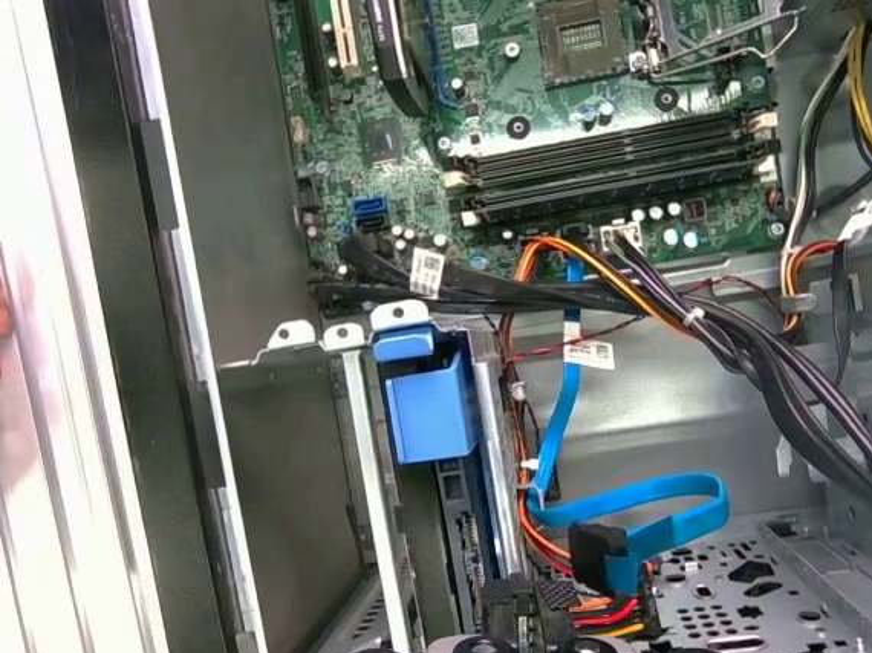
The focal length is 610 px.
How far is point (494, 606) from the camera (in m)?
0.140
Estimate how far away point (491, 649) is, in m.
0.112
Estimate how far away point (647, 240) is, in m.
0.307
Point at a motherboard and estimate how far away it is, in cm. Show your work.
Pixel: (461, 129)
Edge pixels: (290, 139), (774, 130)
Size in the image = √((774 - 290)² + (139 - 130)²) = 484 px
Physical size ≈ 24.6 cm
Depth = focal length × physical size / size in the image = 610 × 24.6 / 484 = 31.0 cm
